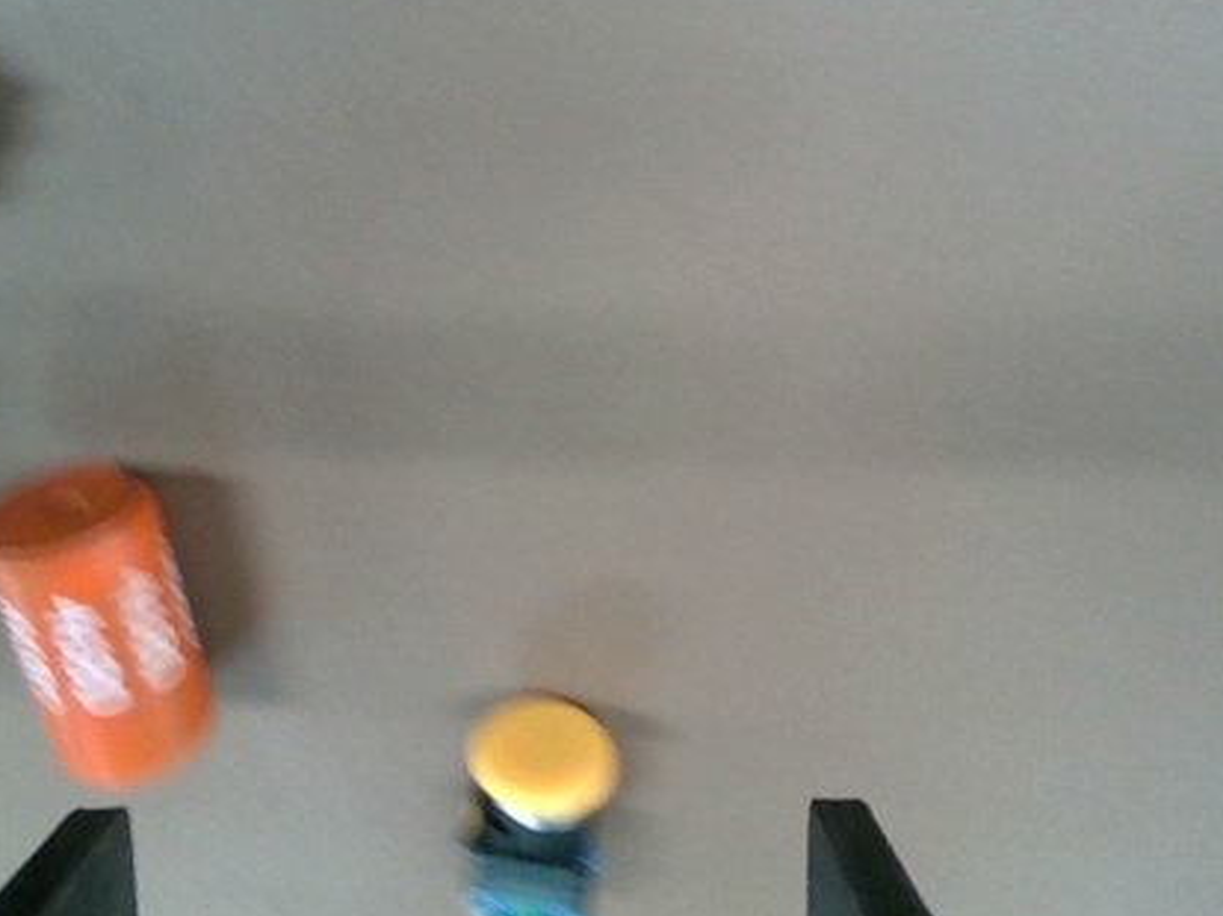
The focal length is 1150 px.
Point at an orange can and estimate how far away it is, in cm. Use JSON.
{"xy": [72, 545], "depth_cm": 28.8}
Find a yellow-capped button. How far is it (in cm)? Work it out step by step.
Position in the image: (545, 760)
Edges: (496, 710), (596, 810)
Apparent span = √((596 - 496)² + (810 - 710)²) = 141 px
Actual span ≈ 3.9 cm
Depth = focal length · actual span / apparent span = 1150 · 3.9 / 141 = 31.8 cm
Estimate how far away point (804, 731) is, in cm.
32.4
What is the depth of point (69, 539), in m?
0.291
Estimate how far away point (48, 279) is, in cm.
29.2
